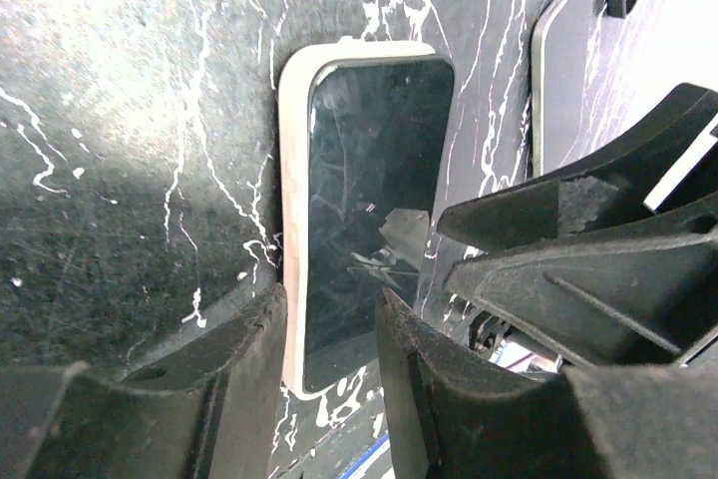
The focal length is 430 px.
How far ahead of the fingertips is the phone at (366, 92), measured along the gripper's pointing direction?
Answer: approx. 2 inches
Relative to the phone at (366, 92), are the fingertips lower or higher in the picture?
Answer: lower
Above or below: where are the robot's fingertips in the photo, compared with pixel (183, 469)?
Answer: above
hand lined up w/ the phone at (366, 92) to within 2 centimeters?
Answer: no
